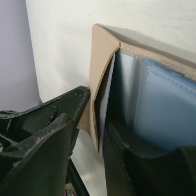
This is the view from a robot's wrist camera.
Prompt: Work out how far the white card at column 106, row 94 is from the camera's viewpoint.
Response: 12.9 cm

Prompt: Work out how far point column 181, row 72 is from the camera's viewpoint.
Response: 8.1 cm

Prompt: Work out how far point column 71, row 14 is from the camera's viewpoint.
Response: 19.4 cm

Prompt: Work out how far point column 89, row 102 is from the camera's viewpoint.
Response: 17.1 cm

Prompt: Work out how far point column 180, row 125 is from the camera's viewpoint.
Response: 8.8 cm

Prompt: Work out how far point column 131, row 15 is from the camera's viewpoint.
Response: 11.0 cm

